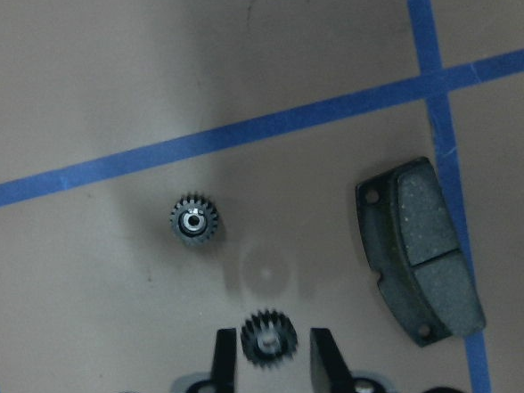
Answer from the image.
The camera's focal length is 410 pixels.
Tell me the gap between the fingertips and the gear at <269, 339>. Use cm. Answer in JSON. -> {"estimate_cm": 1.5}
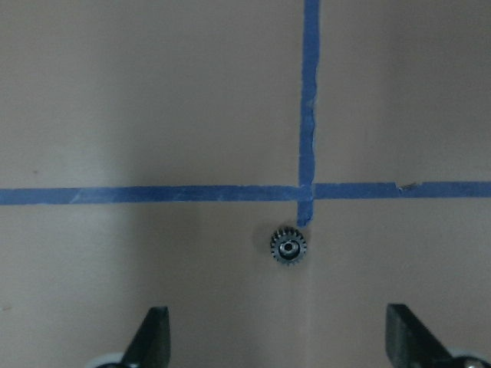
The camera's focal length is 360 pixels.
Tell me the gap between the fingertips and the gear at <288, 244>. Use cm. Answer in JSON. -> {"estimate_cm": 6.2}
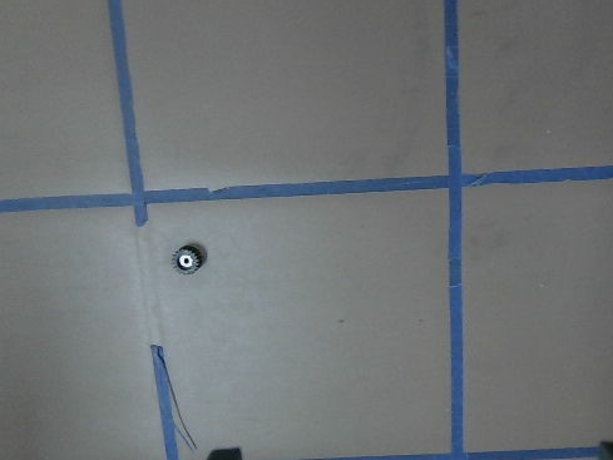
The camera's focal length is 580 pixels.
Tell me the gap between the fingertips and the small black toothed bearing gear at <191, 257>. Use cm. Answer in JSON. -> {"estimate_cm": 34.0}
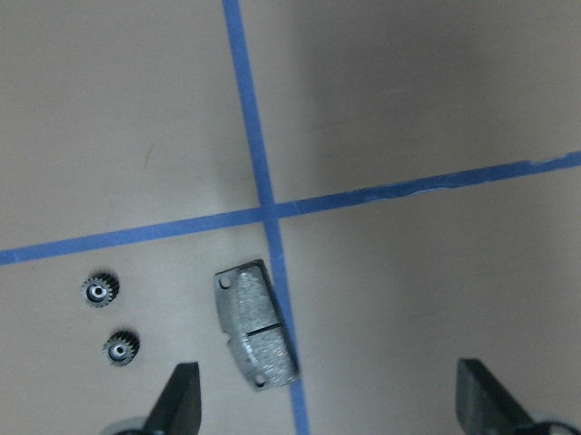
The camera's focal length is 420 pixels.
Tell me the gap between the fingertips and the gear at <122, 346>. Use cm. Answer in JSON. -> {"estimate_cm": 17.8}
